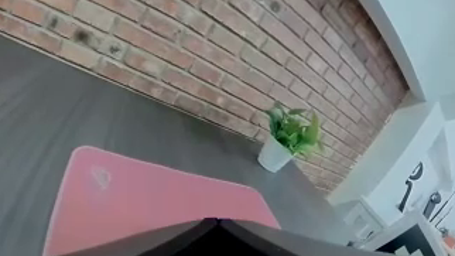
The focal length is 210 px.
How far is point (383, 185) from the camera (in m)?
1.05
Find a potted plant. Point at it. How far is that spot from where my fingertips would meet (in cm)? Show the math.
Where the fingertips would meet: at (230, 216), depth ≈ 11.0 cm
Potted plant: at (293, 130), depth ≈ 63.2 cm
Forward = object depth - fingertip depth = 63.2 - 11.0 = 52.2 cm
Right of the fingertips ≈ 23.1 cm
Down from the fingertips ≈ -1.5 cm
Total distance = √(forward² + right² + down²) = √(52.2² + 23.1² + (-1.5)²) = 57.1 cm
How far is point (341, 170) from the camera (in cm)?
115.5
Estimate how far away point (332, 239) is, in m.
0.47
